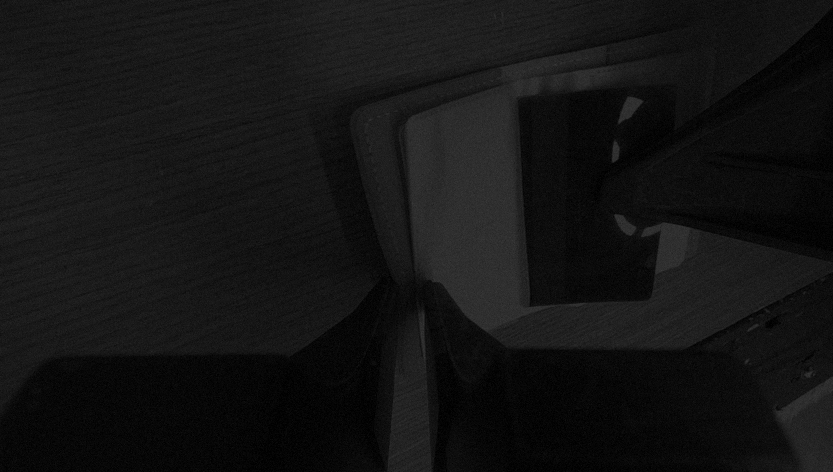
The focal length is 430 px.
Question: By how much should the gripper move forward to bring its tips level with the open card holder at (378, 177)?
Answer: 2.1 cm

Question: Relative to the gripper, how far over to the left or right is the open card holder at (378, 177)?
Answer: 0.9 cm left

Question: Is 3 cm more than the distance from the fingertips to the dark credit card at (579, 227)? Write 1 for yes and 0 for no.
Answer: 0

